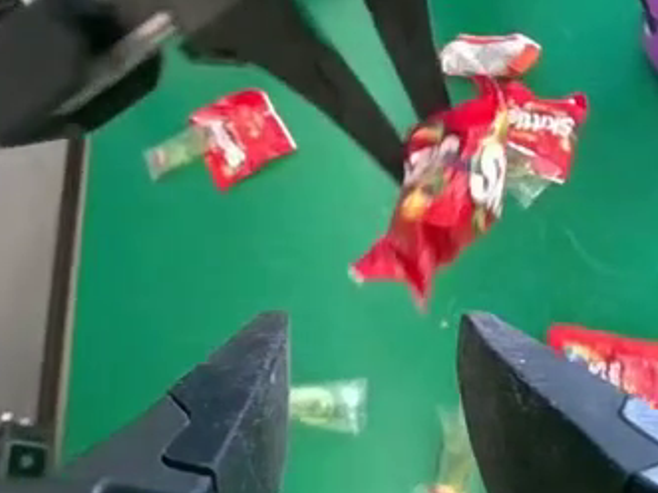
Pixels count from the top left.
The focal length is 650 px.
Prompt: need width of the red candy packet at column 249, row 140
1: 1.0 centimetres
2: 2.0 centimetres
3: 6.9 centimetres
4: 3.7 centimetres
Response: 3

Prompt: Camera distance of the red candy packet at column 249, row 140?
1: 54.6 centimetres
2: 26.2 centimetres
3: 12.6 centimetres
4: 113.6 centimetres
Response: 1

